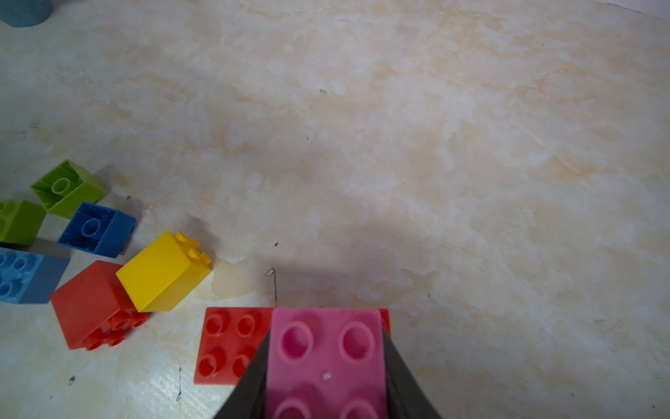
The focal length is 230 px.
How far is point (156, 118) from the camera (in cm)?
23.9
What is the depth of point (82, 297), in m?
0.148
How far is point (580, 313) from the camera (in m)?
0.172
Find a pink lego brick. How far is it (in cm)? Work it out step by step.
Pixel: (326, 376)
Opposite edges: (268, 363), (384, 363)
Size in pixels = 384 - 268 = 116 px
Actual size ~ 3.2 cm
Depth = focal length * actual size / size in pixels = 230 * 3.2 / 116 = 6.3 cm
